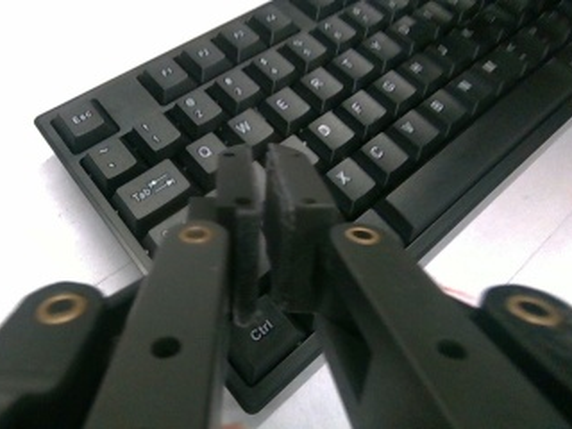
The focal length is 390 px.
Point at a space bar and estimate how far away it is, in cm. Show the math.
Pixel: (413, 206)
Opposite edges: (464, 131), (495, 165)
Apparent size = √((495 − 464)² + (165 − 131)²) = 46 px
Actual size ≈ 1.7 cm
Depth = focal length × actual size / apparent size = 390 × 1.7 / 46 = 14.4 cm
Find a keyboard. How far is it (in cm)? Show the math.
Pixel: (415, 92)
Opposite edges: (50, 145), (569, 117)
Apparent size = √((569 − 50)² + (145 − 117)²) = 520 px
Actual size ≈ 21.1 cm
Depth = focal length × actual size / apparent size = 390 × 21.1 / 520 = 15.8 cm
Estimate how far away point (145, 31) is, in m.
0.20
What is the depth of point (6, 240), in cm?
13.8
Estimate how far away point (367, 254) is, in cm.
6.5
